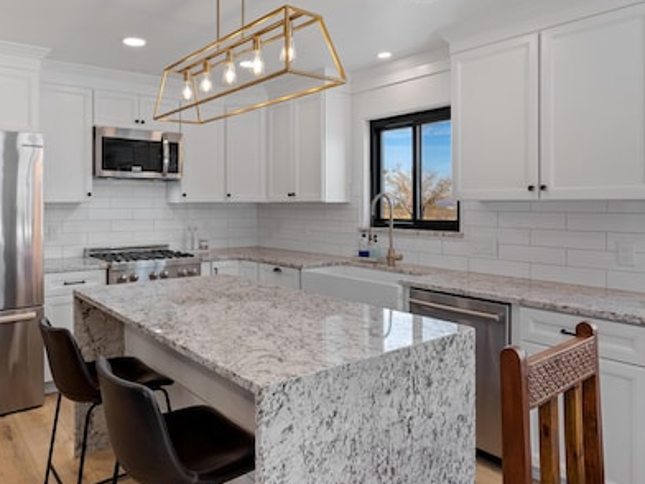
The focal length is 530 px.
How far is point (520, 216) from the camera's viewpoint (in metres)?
3.36

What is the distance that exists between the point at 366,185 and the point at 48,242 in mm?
2603

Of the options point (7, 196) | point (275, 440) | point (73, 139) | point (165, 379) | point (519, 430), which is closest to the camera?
point (519, 430)

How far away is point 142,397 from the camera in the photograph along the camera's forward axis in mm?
1355

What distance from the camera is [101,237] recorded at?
433cm

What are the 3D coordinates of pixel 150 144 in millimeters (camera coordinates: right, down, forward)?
(-1433, -816, 4234)

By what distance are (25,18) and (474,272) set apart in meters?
3.16

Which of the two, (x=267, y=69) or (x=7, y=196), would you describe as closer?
(x=7, y=196)

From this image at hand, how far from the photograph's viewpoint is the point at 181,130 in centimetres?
445

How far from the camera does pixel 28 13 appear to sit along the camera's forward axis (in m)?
2.70

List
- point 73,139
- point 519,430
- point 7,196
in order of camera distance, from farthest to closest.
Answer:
point 73,139 → point 7,196 → point 519,430

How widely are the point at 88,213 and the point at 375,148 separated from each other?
2.45 metres

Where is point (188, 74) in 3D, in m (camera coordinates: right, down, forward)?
(-0.60, -0.75, 2.27)

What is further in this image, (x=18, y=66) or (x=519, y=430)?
(x=18, y=66)

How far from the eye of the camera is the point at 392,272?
3.58 m

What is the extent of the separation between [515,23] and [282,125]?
224 centimetres

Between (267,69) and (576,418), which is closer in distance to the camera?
(576,418)

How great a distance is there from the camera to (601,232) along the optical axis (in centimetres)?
301

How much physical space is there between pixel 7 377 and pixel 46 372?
1.33 ft

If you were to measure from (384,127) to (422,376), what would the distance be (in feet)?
9.63

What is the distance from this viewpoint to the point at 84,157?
155 inches

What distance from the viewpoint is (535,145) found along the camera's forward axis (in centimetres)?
292

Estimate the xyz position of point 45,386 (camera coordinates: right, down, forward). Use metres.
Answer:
(-1.94, 1.00, 3.60)
